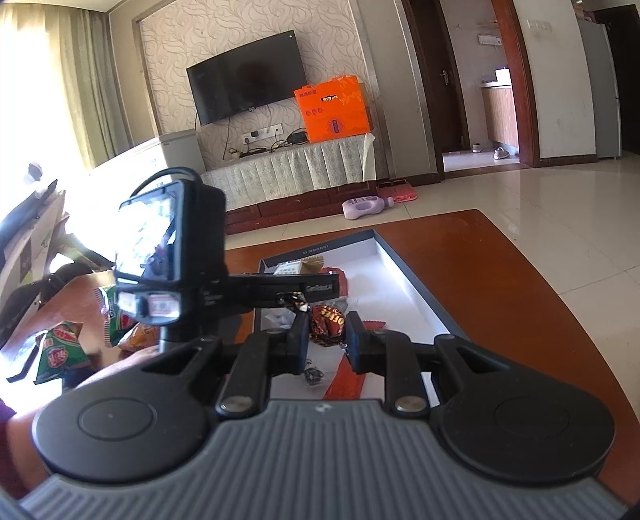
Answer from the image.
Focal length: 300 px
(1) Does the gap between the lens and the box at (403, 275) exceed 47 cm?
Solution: No.
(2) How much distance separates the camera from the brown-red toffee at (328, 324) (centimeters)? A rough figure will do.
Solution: 13 cm.
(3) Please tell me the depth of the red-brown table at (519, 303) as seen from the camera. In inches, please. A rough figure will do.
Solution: 10 in.
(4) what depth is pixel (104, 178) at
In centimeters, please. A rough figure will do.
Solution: 174 cm.
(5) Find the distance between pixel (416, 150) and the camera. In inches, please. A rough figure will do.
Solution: 82 in.
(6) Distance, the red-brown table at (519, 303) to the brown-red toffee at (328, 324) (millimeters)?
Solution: 249 mm.
